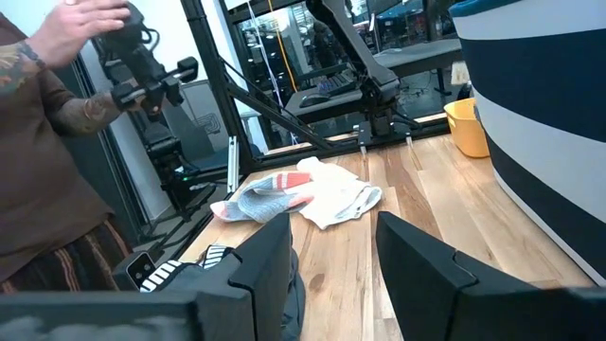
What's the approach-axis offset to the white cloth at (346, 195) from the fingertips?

That'd be 36.5 cm.

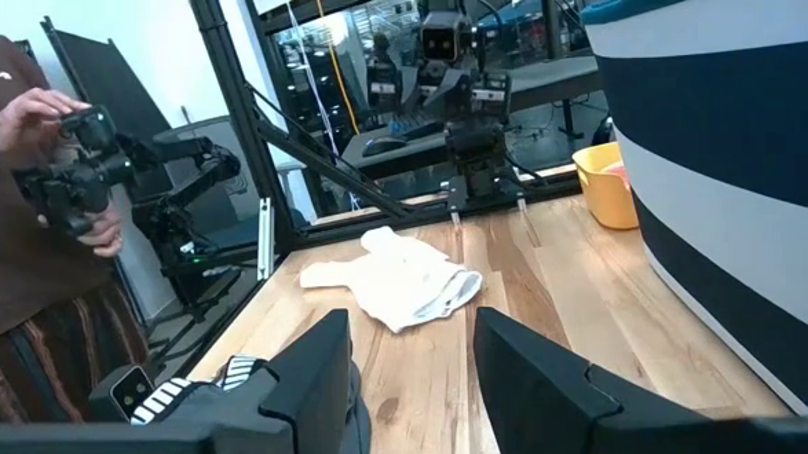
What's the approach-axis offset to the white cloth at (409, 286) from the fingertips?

That'd be 37.0 cm.

